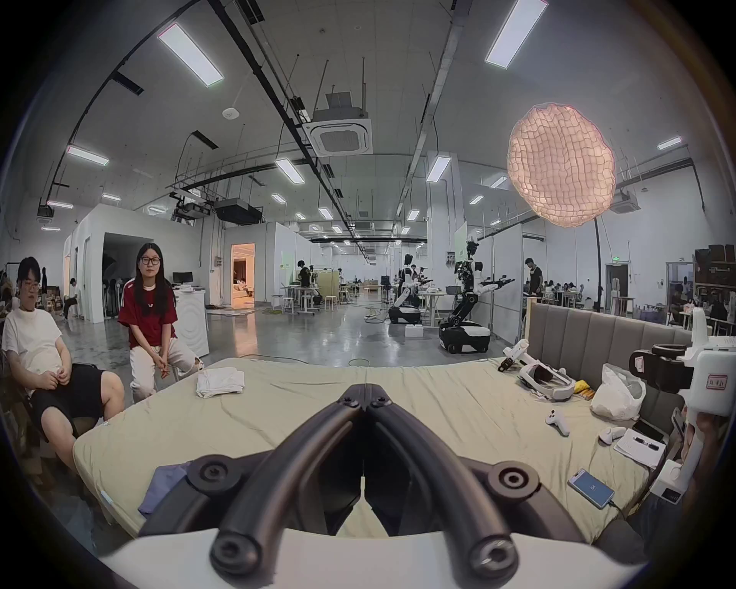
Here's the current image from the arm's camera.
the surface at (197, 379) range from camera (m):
0.81
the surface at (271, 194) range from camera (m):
6.67
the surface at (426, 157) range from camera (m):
5.75
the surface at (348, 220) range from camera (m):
7.70
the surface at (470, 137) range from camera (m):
4.52
